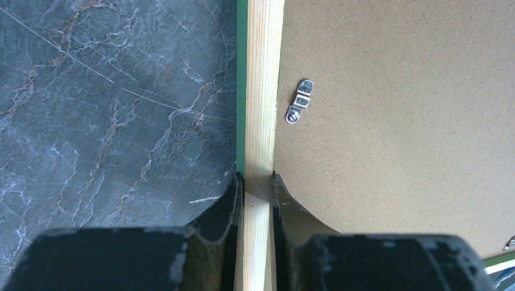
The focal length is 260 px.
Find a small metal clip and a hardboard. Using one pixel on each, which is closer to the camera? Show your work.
Small metal clip: at (301, 102), depth ~ 13.3 cm
Hardboard: at (394, 162), depth ~ 17.4 cm
Compare the depths: 13.3 < 17.4
Answer: small metal clip
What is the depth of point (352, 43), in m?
0.126
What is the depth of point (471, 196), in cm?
22.1
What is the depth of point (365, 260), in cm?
3.2
